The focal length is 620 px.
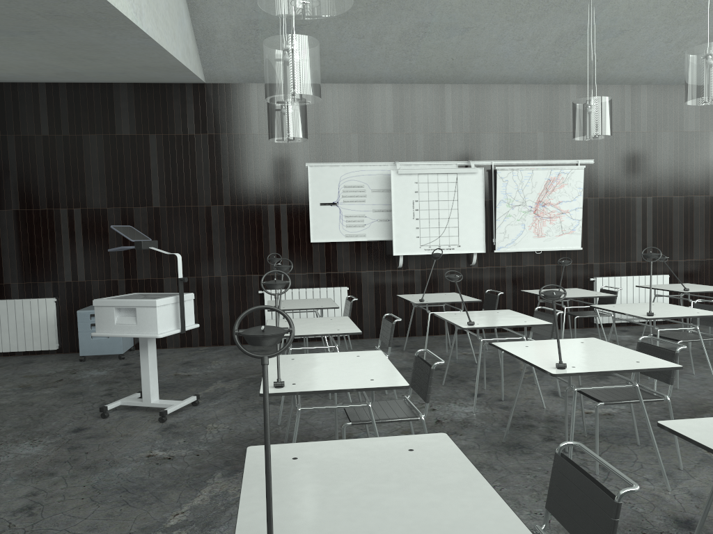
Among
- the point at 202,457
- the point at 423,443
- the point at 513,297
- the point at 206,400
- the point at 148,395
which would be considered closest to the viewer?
the point at 423,443

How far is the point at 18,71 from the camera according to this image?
6.20 metres

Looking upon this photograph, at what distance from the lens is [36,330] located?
7356mm

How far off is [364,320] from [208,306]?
1.97 metres

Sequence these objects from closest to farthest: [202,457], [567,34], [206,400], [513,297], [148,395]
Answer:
1. [202,457]
2. [148,395]
3. [206,400]
4. [567,34]
5. [513,297]

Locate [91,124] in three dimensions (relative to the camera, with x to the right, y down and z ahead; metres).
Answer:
(-3.18, -1.72, 7.40)

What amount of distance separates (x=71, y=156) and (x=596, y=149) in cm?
666

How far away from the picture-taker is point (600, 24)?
22.7ft

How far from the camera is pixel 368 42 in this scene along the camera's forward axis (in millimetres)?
6985

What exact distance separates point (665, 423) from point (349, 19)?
18.1 ft

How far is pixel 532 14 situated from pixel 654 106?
8.97ft

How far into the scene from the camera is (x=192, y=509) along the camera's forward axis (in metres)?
3.15

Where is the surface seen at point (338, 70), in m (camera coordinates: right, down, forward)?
(-0.22, -2.39, 7.49)

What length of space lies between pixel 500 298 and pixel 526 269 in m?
0.51

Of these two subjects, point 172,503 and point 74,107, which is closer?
point 172,503

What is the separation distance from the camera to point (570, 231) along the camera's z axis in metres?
8.13

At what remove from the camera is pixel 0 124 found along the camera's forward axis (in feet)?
23.8

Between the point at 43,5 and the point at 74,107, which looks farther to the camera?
the point at 74,107

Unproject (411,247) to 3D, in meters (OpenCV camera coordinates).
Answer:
(0.68, -0.24, 7.73)

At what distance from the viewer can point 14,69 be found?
5.96 meters

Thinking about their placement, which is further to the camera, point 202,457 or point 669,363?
point 202,457

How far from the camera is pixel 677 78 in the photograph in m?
8.19

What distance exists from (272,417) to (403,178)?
13.0 feet
